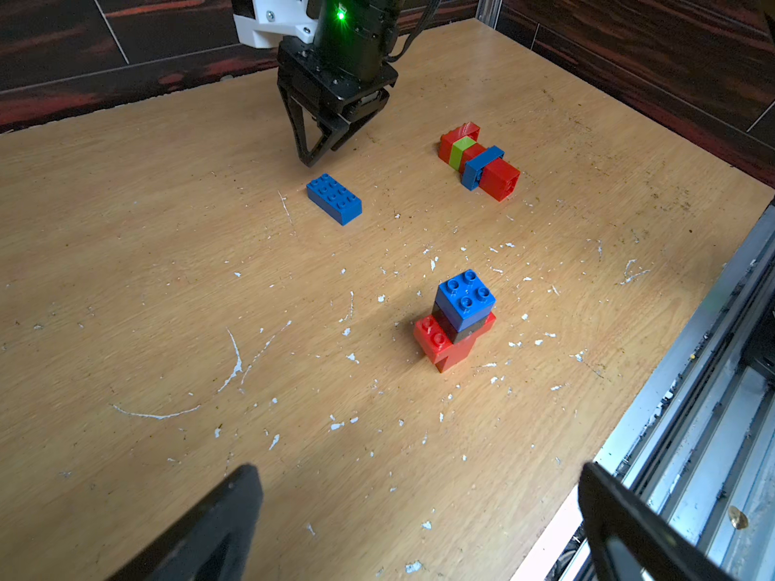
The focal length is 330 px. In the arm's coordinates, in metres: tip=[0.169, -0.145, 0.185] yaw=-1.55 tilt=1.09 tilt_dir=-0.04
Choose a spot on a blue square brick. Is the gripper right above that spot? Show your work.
Blue square brick: pixel (476, 166)
Spot straight below the gripper: (382, 515)
Error right in the image ≈ 0.105 m
Error up in the image ≈ 0.361 m
Image right, in the arm's axes = (cos(yaw), sin(yaw)) = (cos(-1.55), sin(-1.55)) = (0.021, -1.000)
Image up, in the arm's axes = (-sin(yaw), cos(yaw)) = (1.000, 0.021)
Move = error right · image right + error up · image up = 0.105 · (0.021, -1.000) + 0.361 · (1.000, 0.021) = (0.363, -0.097) m
Target = tip + move = (0.169, -0.145) + (0.363, -0.097) = (0.532, -0.242) m
Distance to move = √(0.363² + (-0.097)²) = 0.376 m
Lined up (within 0.02 m)? 0.376 ≥ 0.02, so no
